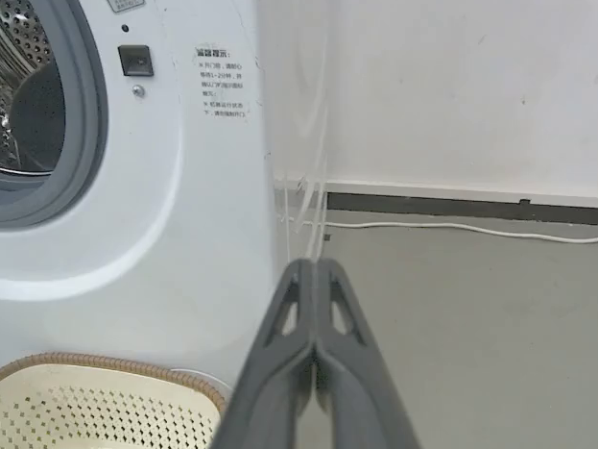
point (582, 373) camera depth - 67.0 centimeters
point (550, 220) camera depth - 92.5 centimeters
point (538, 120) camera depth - 83.0 centimeters
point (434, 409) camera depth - 63.6 centimeters
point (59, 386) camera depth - 54.8 centimeters
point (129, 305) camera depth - 47.1 centimeters
